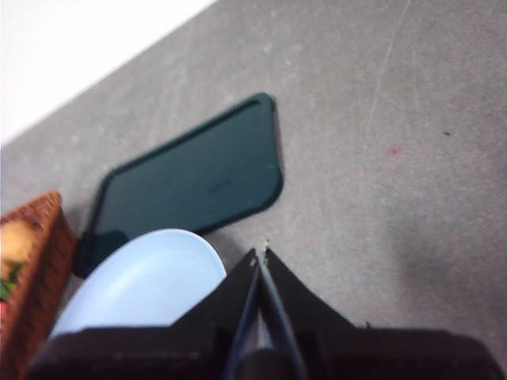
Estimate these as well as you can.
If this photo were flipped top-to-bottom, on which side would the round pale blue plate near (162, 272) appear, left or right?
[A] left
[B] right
A
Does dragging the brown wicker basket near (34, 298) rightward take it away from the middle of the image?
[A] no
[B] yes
A
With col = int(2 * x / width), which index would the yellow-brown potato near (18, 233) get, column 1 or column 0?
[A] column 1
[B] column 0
B
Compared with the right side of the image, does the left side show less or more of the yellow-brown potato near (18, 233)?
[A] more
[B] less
A
